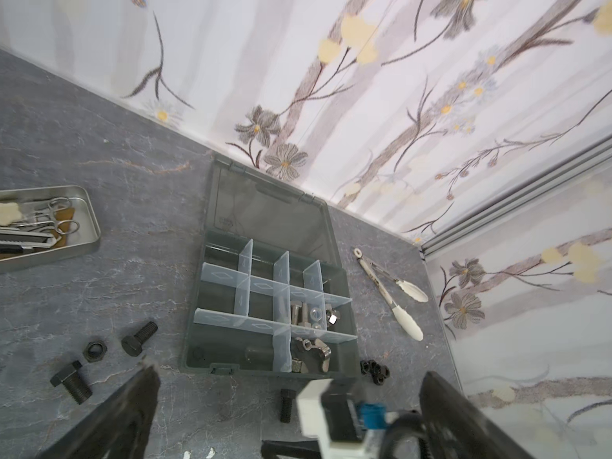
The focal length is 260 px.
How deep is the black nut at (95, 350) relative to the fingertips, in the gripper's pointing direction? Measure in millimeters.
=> 163 mm.
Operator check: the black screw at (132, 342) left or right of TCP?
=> The answer is left.
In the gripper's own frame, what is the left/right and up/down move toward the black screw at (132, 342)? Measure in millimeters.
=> Move the gripper 187 mm to the left and 167 mm down.
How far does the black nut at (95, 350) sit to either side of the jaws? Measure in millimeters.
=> 229 mm to the left, more or less.
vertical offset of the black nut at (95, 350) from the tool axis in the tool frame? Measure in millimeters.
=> The up/down offset of the black nut at (95, 350) from the tool axis, in the end effector's frame, is 172 mm down.
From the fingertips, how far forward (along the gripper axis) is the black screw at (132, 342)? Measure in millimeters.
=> Looks like 171 mm.
